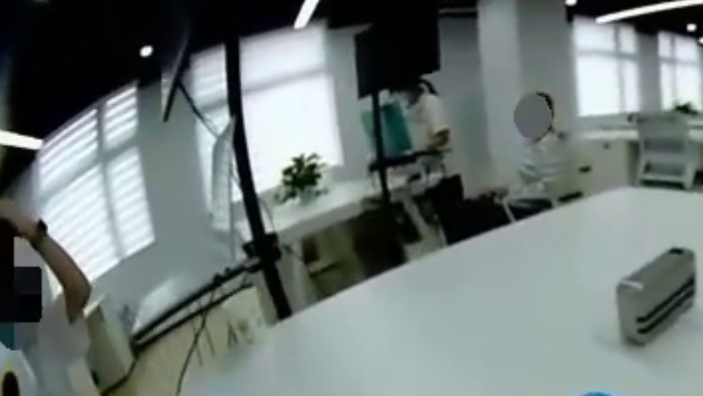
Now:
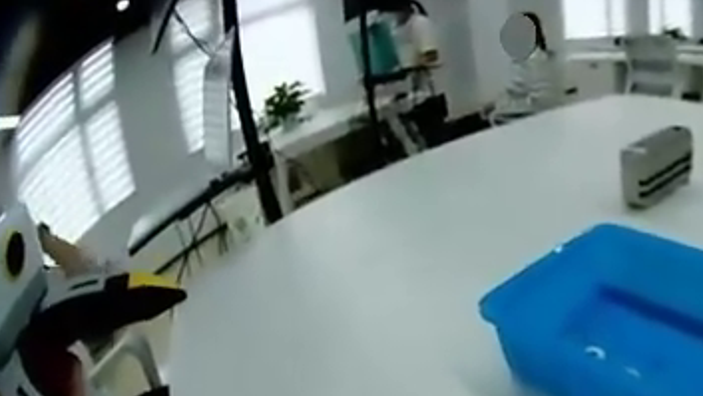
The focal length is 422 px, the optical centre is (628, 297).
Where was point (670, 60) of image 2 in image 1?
[681, 139]
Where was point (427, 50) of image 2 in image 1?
[439, 131]
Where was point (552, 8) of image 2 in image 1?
[566, 86]
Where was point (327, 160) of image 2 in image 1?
[342, 236]
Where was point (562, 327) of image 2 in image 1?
out of view
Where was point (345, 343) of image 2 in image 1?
out of view
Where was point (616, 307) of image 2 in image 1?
out of view
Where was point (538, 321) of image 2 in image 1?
out of view
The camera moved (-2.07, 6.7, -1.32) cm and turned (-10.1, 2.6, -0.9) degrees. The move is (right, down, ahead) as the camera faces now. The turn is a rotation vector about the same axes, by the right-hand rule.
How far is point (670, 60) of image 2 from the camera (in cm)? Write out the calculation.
Same point in image 1: (681, 139)
Lens distortion: too large to triangulate
Estimated depth ≈ 257.5 cm
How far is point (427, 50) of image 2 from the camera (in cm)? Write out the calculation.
Same point in image 1: (439, 131)
Lens distortion: too large to triangulate
Estimated depth ≈ 195.7 cm
